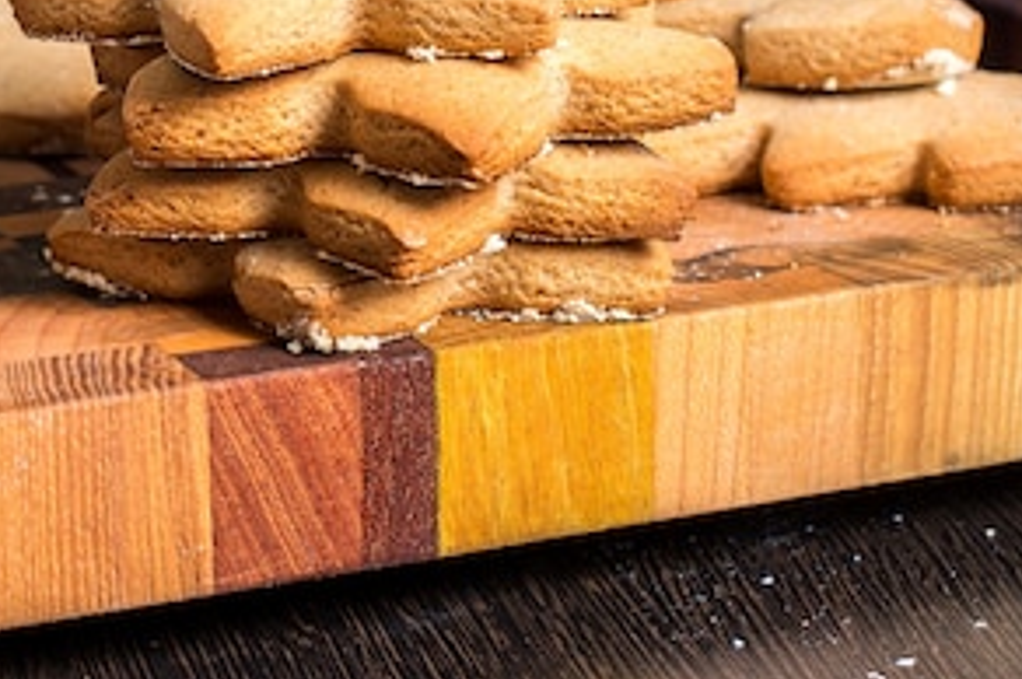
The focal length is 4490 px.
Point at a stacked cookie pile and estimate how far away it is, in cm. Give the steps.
Pixel: (383, 57)
Opposite edges: (33, 36), (719, 43)
Span in the image = √((719 − 33)² + (43 − 36)²) = 686 px
Physical span ≈ 8.3 cm
Distance = focal length × physical span / span in the image = 4490 × 8.3 / 686 = 54.3 cm
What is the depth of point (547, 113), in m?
0.536
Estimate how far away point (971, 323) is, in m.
0.558
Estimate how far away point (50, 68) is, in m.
0.636
